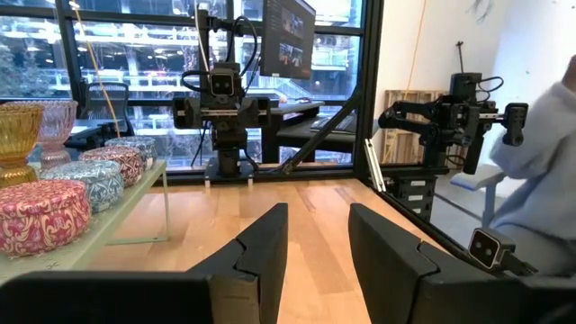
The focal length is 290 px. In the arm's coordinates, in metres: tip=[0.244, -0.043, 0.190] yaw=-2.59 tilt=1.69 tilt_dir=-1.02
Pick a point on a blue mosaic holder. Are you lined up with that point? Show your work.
Blue mosaic holder: at (96, 174)
Where the gripper would land if it went straight down: below the picture
Gap right in the picture: about -0.190 m
Gap up in the picture: about 0.155 m
Picture right, in the arm's axes = (cos(yaw), sin(yaw)) = (cos(-2.59), sin(-2.59)) = (-0.852, -0.524)
Picture up, in the arm's axes = (-sin(yaw), cos(yaw)) = (0.524, -0.852)
Move = gap right * picture right + gap up * picture up = -0.190 * (-0.852, -0.524) + 0.155 * (0.524, -0.852) = (0.243, -0.032) m
New position = tip + move = (0.244, -0.043) + (0.243, -0.032) = (0.487, -0.075) m
Distance to move = sqrt(0.243^2 + (-0.032)^2) = 0.245 m
Lined up (within 0.02 m)? 0.245 >= 0.02, so no
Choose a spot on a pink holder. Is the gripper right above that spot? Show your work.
Pink holder: at (45, 206)
Where the gripper would land if it went straight down: below the picture
Gap right in the picture: about -0.180 m
Gap up in the picture: about 0.085 m
Picture right, in the arm's axes = (cos(yaw), sin(yaw)) = (cos(-2.59), sin(-2.59)) = (-0.852, -0.524)
Picture up, in the arm's axes = (-sin(yaw), cos(yaw)) = (0.524, -0.852)
Move = gap right * picture right + gap up * picture up = -0.180 * (-0.852, -0.524) + 0.085 * (0.524, -0.852) = (0.198, 0.022) m
New position = tip + move = (0.244, -0.043) + (0.198, 0.022) = (0.442, -0.021) m
Distance to move = sqrt(0.198^2 + 0.022^2) = 0.199 m
Lined up (within 0.02 m)? 0.199 >= 0.02, so no
